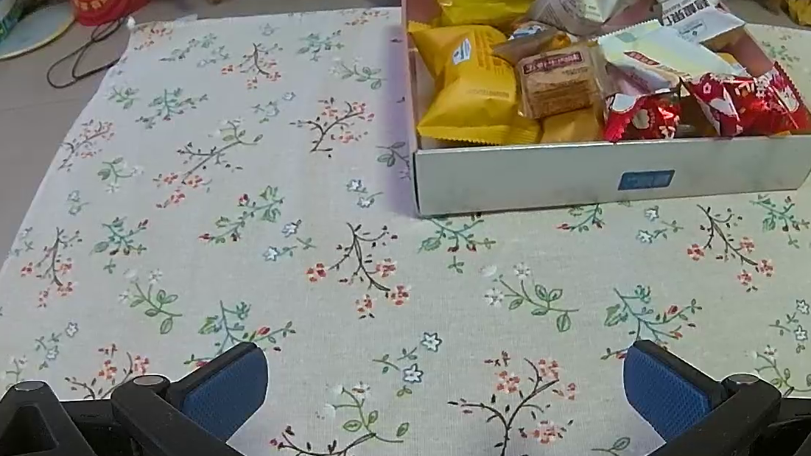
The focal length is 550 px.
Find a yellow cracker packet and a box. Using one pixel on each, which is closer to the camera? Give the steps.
Yellow cracker packet: at (464, 6), depth ≈ 33.8 cm
Box: at (525, 175), depth ≈ 27.6 cm
Comparison: 27.6 < 33.8
Closer to the camera: box
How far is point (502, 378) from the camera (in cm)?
23.6
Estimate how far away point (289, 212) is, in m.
0.300
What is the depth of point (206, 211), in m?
0.301
